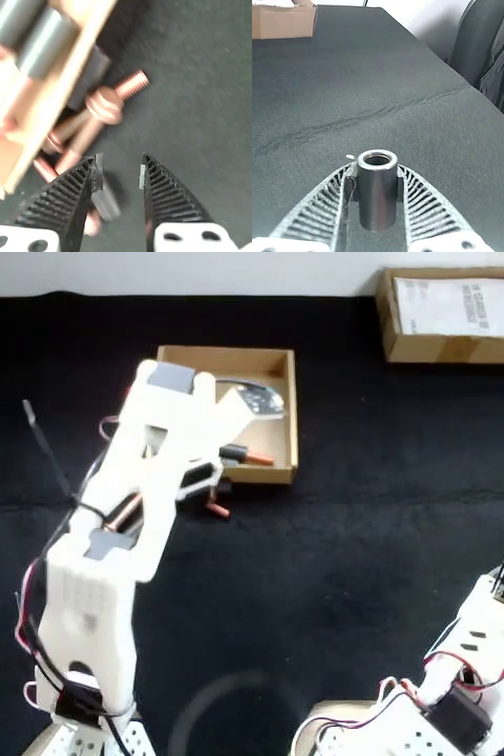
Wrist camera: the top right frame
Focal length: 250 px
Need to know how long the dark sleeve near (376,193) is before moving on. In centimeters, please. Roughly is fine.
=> I'd guess 4cm.
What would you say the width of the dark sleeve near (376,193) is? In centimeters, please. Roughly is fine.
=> 2cm, roughly.
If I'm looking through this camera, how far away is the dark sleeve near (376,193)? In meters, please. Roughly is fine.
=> The camera is 0.12m from the dark sleeve near (376,193).
